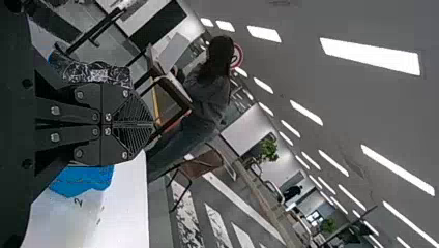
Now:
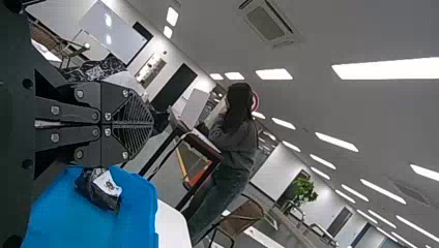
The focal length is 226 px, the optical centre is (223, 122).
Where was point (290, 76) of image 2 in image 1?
[279, 40]
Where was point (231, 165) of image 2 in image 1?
[200, 115]
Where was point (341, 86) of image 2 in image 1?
[323, 60]
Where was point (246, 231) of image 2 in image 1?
[206, 177]
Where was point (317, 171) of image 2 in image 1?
[284, 136]
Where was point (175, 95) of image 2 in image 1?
[160, 33]
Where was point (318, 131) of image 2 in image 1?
[293, 99]
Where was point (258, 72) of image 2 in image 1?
[249, 28]
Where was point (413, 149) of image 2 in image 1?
[368, 132]
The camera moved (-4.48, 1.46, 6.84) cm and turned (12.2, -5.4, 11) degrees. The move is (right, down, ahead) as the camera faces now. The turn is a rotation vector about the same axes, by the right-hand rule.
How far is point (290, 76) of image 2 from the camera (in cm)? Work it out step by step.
Same point in image 1: (279, 40)
Lens distortion: small
Corrected for the turn = (279, 40) rotated by (-12.2, 5.4, -11) degrees = (286, 79)
Disparity in x = 286 - 290 = -4 px, too small to triangulate
Depth by eye ≈ 420.0 cm
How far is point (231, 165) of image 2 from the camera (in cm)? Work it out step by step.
Same point in image 1: (200, 115)
Lens distortion: small
Corrected for the turn = (200, 115) rotated by (-12.2, 5.4, -11) degrees = (225, 166)
Disparity in x = 225 - 231 = -6 px, too small to triangulate
Depth by eye ≈ 161.8 cm
